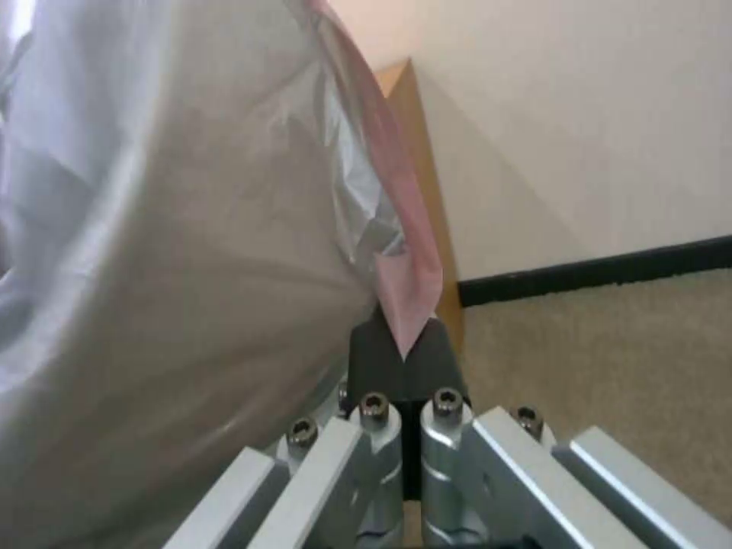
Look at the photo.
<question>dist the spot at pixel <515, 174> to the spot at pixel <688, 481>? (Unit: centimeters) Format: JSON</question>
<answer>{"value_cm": 44.9}</answer>
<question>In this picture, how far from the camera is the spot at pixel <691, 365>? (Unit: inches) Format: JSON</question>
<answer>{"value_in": 23.4}</answer>
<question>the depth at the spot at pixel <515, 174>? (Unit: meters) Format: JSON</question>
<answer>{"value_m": 0.724}</answer>
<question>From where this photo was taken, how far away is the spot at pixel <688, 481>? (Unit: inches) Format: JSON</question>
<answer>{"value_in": 19.6}</answer>
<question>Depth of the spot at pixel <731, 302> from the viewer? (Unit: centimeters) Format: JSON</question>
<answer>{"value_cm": 63.6}</answer>
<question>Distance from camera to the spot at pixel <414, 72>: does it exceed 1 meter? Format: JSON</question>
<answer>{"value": false}</answer>
